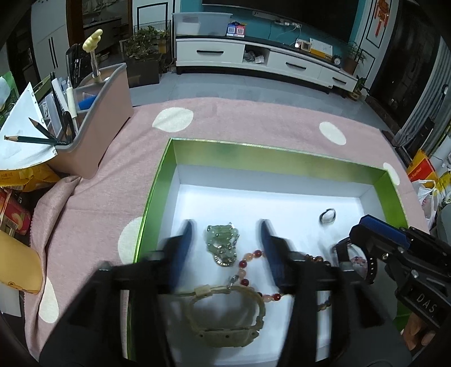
<question>What distance is the green-walled white-floored box from the camera at, in centimeters? Leave out the unit.</question>
<answer>15.7</answer>
<question>Give your best guess for how wide the carved pale-green jade pendant is. Report lengths in centimeters. Leave out the unit.</question>
<answer>2.9</answer>
<question>Could you tell me how far apart the green-walled white-floored box at column 282, row 158 and the carved pale-green jade pendant at column 221, row 243 really are, in centimeters? Leave out the unit.</question>
<answer>9.9</answer>
